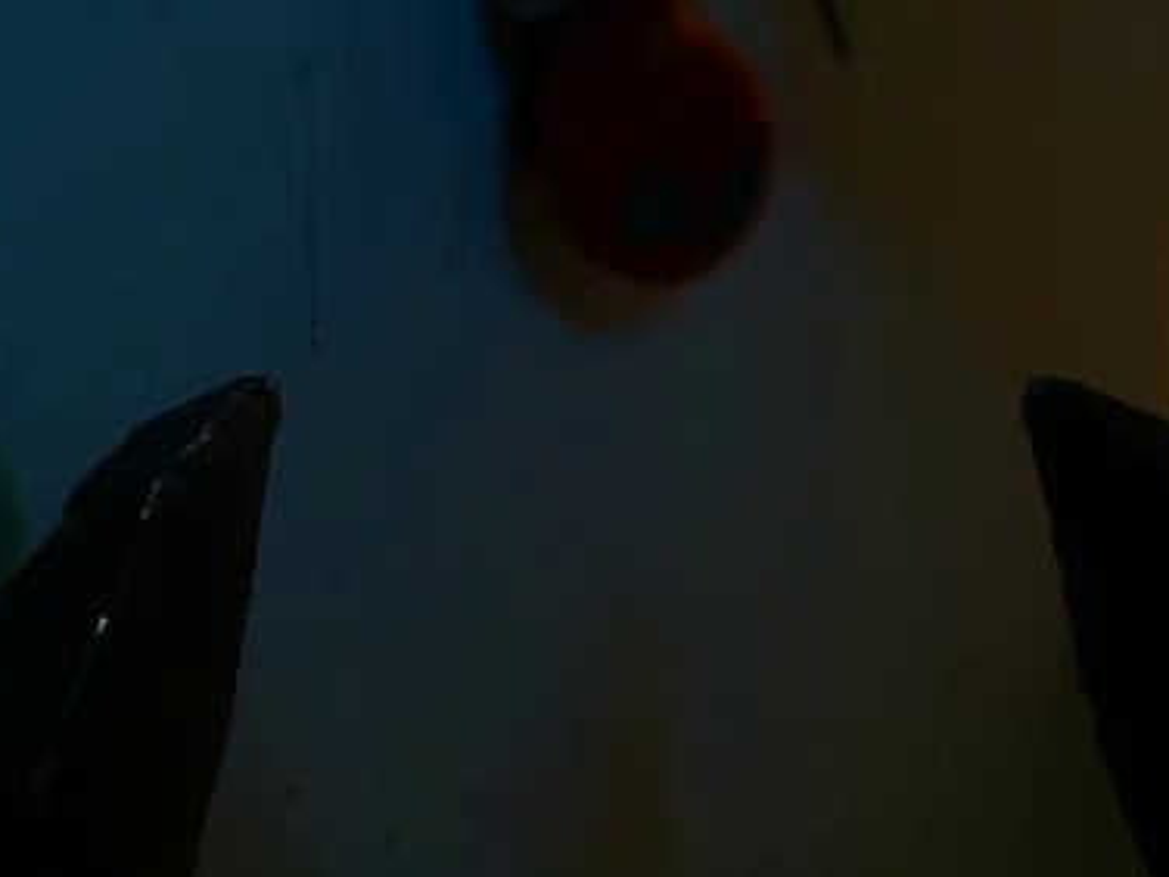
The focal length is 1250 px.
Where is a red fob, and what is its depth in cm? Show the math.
Location: (642, 135)
Edges: (548, 198), (743, 60)
Size in the image = √((743 − 548)² + (198 − 60)²) = 239 px
True size ≈ 3.8 cm
Distance = focal length × true size / size in the image = 1250 × 3.8 / 239 = 19.9 cm
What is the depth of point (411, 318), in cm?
19.0
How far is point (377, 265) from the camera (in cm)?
18.4
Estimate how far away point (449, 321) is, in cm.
19.5
